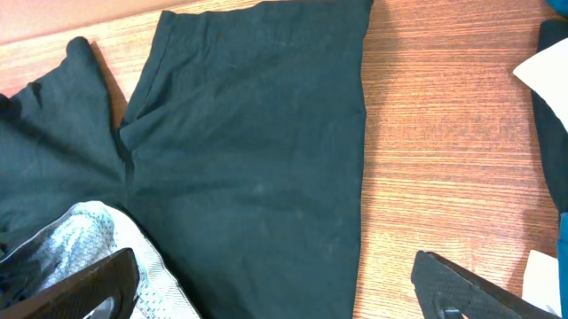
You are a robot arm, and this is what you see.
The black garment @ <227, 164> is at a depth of 30.7 cm.
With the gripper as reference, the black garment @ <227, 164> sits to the left.
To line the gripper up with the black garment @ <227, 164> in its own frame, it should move 5.9 cm to the left and 6.2 cm down.
